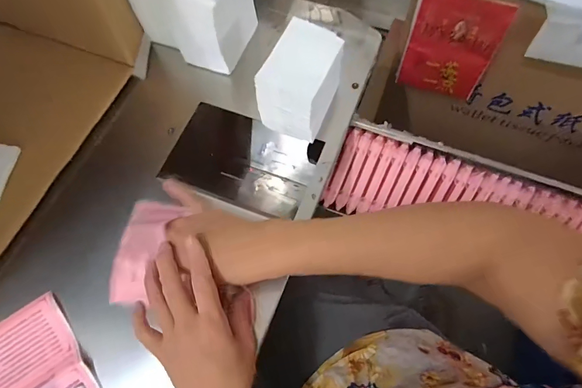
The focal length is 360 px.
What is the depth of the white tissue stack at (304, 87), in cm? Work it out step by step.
Endpoints: (322, 26), (274, 131)
Physical size: about 13.5 cm
Apparent size = sqrt((322 - 274)^2 + (131 - 26)^2) = 115 px
Depth = focal length * physical size / apparent size = 360 * 13.5 / 115 = 42.3 cm
